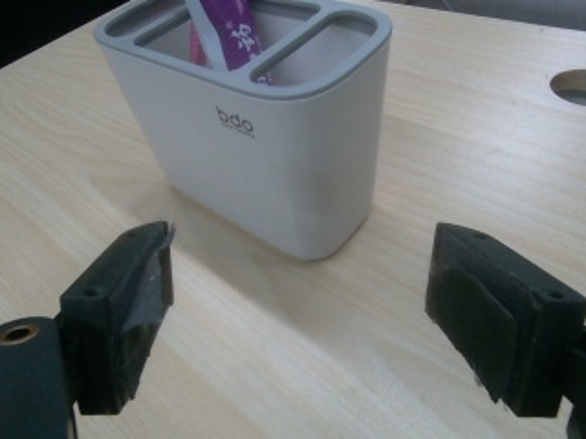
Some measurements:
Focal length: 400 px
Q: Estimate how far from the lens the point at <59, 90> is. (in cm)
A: 39.3 centimetres
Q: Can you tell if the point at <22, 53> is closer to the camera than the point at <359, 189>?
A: no
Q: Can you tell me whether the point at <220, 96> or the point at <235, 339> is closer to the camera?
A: the point at <220, 96>
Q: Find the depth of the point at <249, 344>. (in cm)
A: 20.3 centimetres
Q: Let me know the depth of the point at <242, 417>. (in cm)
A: 18.1 centimetres
